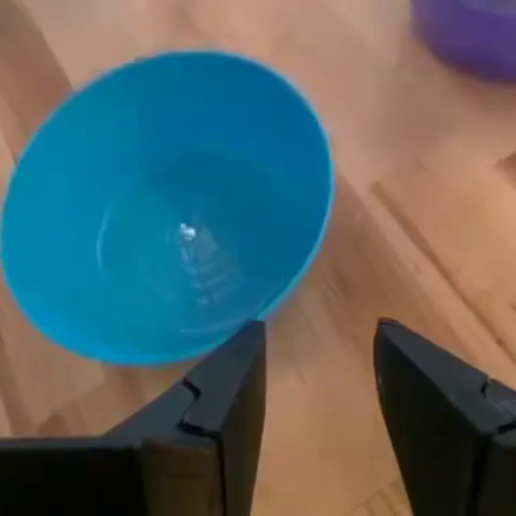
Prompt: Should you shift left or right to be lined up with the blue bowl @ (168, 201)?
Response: In the photo, the blue bowl @ (168, 201) is found to the left of the gripper.

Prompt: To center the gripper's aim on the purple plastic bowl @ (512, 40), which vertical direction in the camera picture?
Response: In the camera picture, the vertical way to aim at the purple plastic bowl @ (512, 40) is up.

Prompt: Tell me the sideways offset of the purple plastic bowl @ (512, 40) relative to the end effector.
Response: The left/right displacement of the purple plastic bowl @ (512, 40) relative to the tool tip is 7.7 centimeters right.

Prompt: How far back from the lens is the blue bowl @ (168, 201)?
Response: From the lens, the blue bowl @ (168, 201) is about 20.6 centimeters away.

